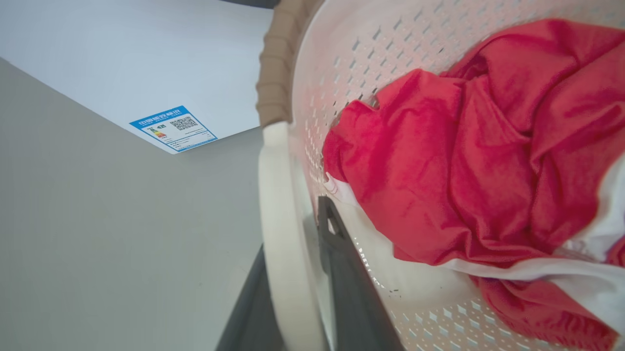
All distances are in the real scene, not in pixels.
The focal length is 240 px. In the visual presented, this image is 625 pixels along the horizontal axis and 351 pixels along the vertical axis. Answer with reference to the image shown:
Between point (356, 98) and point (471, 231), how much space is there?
0.452 ft

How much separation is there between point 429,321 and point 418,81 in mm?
188

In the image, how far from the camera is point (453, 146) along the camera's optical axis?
0.618ft

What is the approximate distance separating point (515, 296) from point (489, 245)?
3.9 cm

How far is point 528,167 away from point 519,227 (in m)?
0.046

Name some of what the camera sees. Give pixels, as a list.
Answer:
- white loop handle (281, 234)

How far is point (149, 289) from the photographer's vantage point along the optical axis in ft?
1.146

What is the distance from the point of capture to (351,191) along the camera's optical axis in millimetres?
198

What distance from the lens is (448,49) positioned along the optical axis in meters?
0.181

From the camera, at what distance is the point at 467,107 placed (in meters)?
0.180

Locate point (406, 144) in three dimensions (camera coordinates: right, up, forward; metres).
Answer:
(0.074, 0.032, 0.186)

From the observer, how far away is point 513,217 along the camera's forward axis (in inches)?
6.96

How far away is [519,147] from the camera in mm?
176

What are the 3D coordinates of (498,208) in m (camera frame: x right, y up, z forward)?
(0.144, -0.018, 0.180)

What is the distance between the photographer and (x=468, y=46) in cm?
18.2
